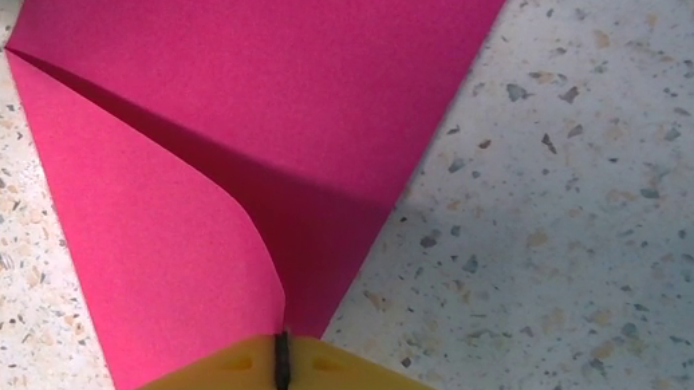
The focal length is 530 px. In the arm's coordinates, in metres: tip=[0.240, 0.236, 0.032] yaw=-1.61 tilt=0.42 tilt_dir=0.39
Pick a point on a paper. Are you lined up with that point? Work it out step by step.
Paper: at (255, 23)
Going straight down, the gripper lands at: (303, 319)
Error right in the picture ≈ -0.010 m
Error up in the picture ≈ 0.065 m
Picture right, in the arm's axes = (cos(yaw), sin(yaw)) = (cos(-1.61), sin(-1.61)) = (-0.039, -0.999)
Picture up, in the arm's axes = (-sin(yaw), cos(yaw)) = (0.999, -0.039)
Move = error right × picture right + error up × picture up = -0.010 × (-0.039, -0.999) + 0.065 × (0.999, -0.039) = (0.065, 0.007) m
Goal = tip + move = (0.240, 0.236) + (0.065, 0.007) = (0.305, 0.243) m
Distance to move = √(0.065² + 0.007²) = 0.065 m
Lined up (within 0.02 m)? 0.065 ≥ 0.02, so no
